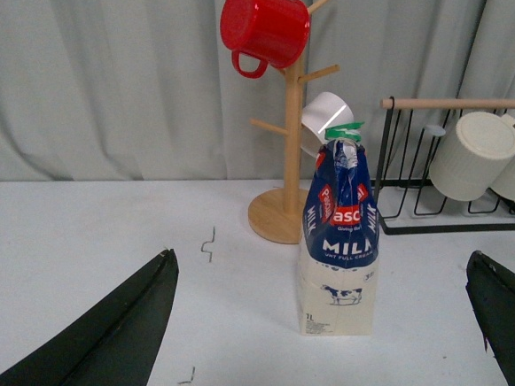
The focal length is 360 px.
Range to the milk? -> 0.278 m
Which way to the milk from the tool tip, left or right? -> Right
